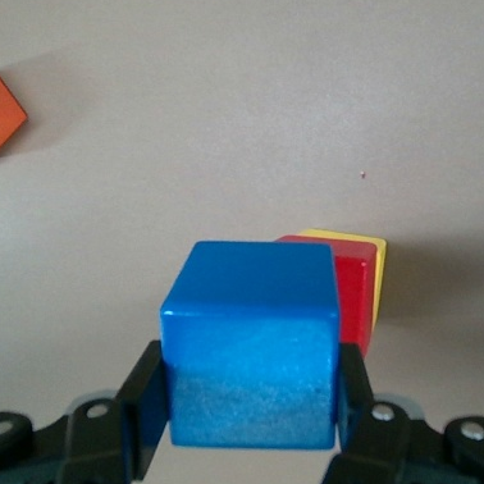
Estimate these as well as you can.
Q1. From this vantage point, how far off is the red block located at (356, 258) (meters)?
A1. 0.209m

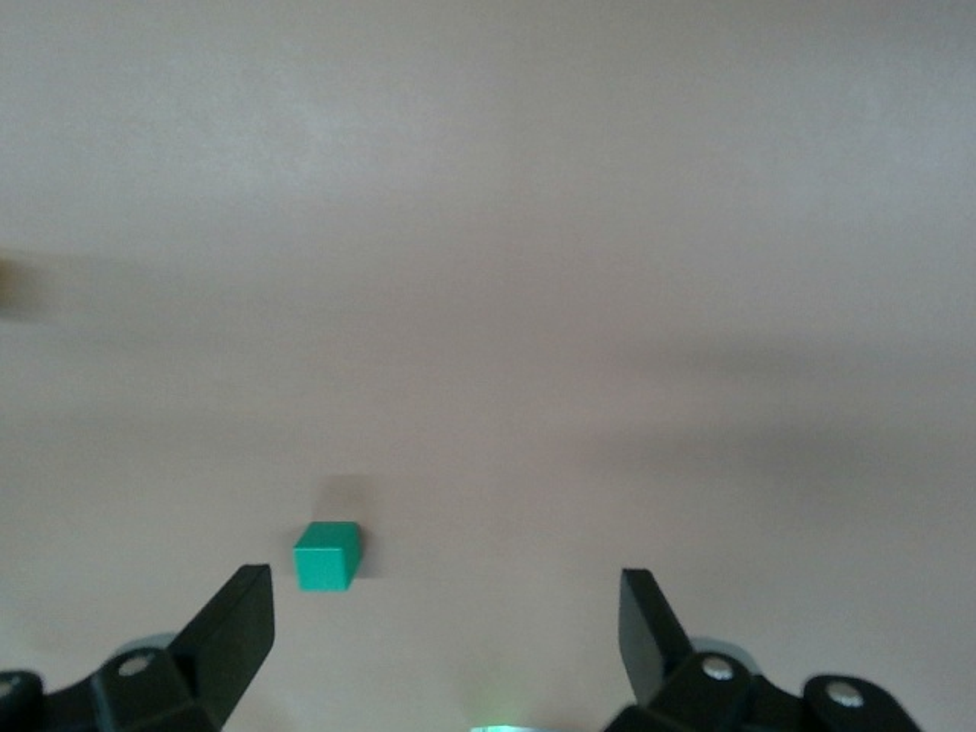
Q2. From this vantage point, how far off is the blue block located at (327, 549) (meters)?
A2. 0.562m

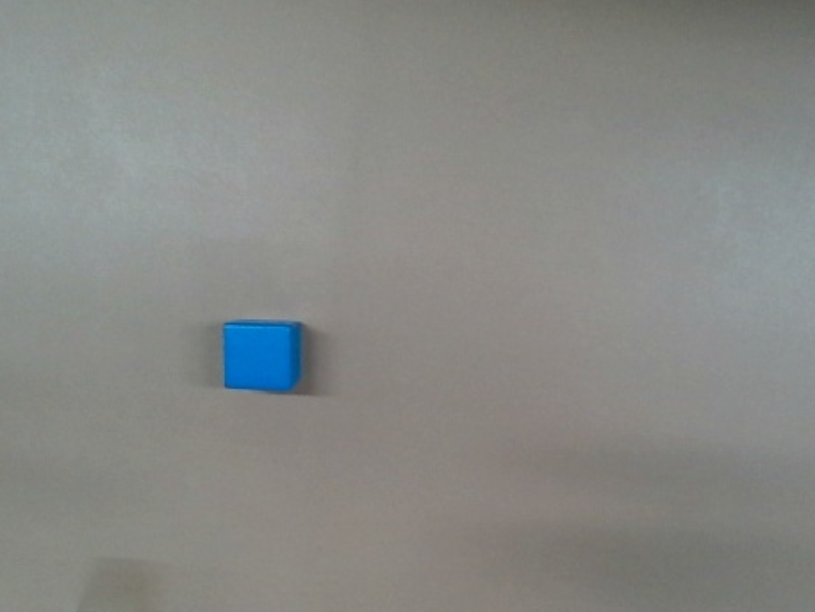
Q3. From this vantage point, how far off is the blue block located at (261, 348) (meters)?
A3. 0.505m

